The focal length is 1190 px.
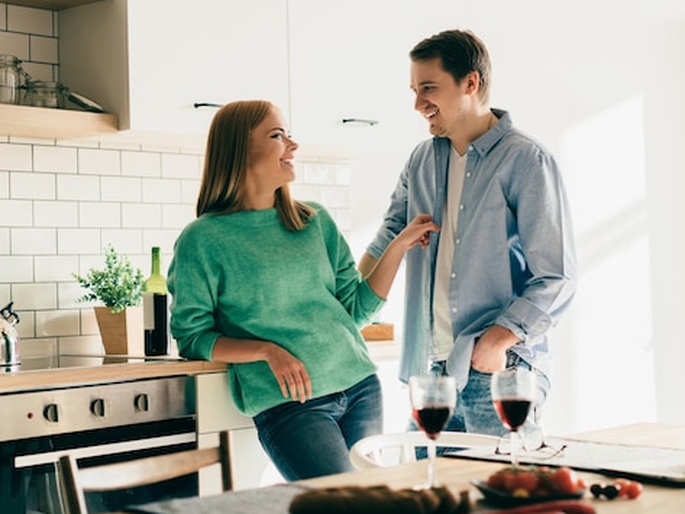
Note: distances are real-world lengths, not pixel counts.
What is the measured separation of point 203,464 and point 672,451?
0.84m

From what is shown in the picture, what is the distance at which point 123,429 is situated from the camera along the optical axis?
317 centimetres

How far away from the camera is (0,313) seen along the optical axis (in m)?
3.35

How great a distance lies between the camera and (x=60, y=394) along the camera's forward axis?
9.86 ft

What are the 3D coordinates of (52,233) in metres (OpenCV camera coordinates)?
(-0.92, -0.07, 3.78)

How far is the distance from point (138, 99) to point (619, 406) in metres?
3.10

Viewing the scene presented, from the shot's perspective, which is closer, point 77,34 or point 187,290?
point 187,290

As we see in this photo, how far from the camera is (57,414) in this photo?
9.85 ft

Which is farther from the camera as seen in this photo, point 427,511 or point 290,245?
point 290,245

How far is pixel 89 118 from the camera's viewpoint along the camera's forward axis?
3.48m

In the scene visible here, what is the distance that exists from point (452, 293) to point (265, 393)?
0.55 meters

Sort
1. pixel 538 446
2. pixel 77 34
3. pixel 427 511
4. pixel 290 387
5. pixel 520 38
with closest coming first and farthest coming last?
pixel 427 511, pixel 538 446, pixel 290 387, pixel 77 34, pixel 520 38

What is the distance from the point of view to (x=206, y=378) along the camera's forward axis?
3.31 metres

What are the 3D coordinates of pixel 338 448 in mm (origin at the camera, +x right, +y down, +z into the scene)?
(-11, 479, 2995)

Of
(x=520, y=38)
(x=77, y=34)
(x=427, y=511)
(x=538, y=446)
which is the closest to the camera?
(x=427, y=511)

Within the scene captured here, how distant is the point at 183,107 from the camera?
11.9ft

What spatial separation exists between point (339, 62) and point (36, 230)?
1.15 meters

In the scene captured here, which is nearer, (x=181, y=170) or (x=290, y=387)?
(x=290, y=387)

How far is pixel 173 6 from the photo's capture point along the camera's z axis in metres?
3.61

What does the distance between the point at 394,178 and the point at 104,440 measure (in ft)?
6.69

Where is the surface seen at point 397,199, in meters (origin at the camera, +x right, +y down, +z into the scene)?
(0.16, -0.16, 3.38)

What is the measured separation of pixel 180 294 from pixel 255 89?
0.98 metres

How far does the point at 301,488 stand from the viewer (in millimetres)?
1802
